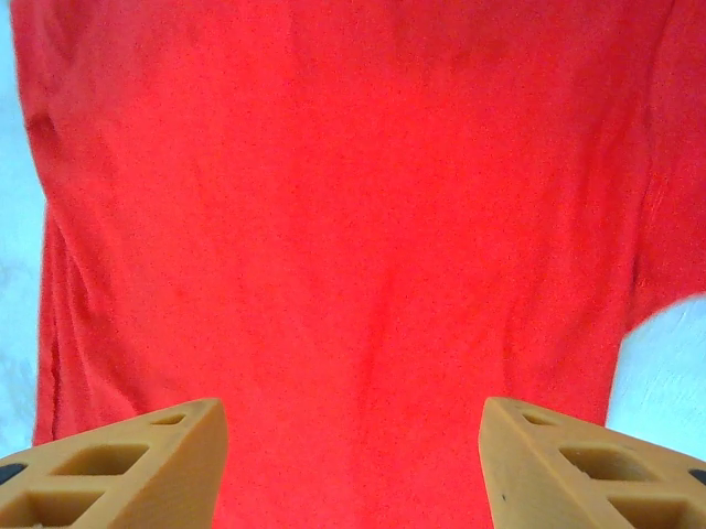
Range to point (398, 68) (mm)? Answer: 213 mm
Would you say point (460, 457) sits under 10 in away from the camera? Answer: yes
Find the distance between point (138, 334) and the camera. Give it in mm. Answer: 342 mm
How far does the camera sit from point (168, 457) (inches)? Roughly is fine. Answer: 3 in
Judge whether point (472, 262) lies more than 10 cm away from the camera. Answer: yes
